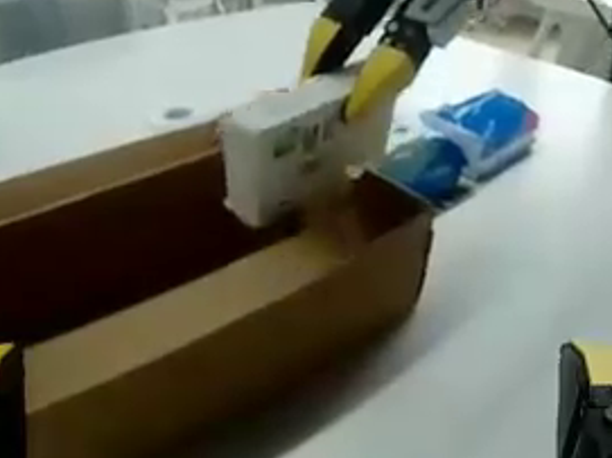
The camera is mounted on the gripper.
So how far away from us is the blue packet at x=468, y=134 in this picture?
(A) 459 millimeters
(B) 717 millimeters
(C) 1120 millimeters

(A) 459 millimeters

what depth is the white soft pack at x=287, y=147 at
(A) 242 millimeters
(B) 171 millimeters
(C) 341 millimeters

(A) 242 millimeters

Pick the farther one: the point at x=86, y=107 or the brown cardboard shoe box at x=197, y=301.
(A) the brown cardboard shoe box at x=197, y=301
(B) the point at x=86, y=107

(B) the point at x=86, y=107

Find out if the point at x=143, y=307 is farther than 190 millimeters from the camera
(A) No
(B) Yes

(B) Yes

Can you tell how far the point at x=102, y=37 is from the camera?
(A) 406 millimeters
(B) 1109 millimeters
(C) 671 millimeters

(B) 1109 millimeters

What is the distance between the camera and the point at x=35, y=86?
(A) 1303 millimeters
(B) 753 millimeters

(B) 753 millimeters

